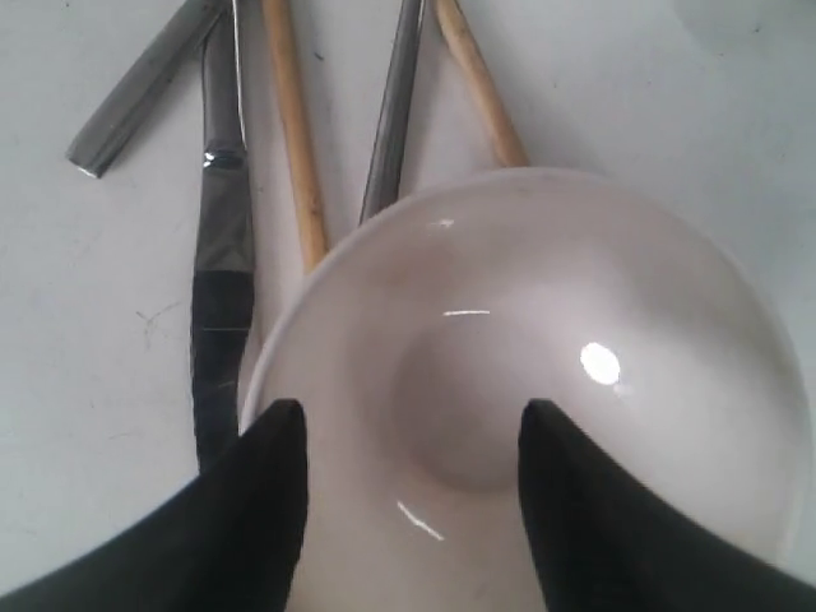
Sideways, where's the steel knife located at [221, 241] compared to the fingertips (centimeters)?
Left by 4.8 centimeters
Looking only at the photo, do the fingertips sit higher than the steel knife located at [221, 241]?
No
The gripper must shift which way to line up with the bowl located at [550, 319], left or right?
Right
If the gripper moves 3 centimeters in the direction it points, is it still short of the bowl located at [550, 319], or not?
Yes
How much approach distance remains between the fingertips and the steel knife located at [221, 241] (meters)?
Roughly 0.049 meters
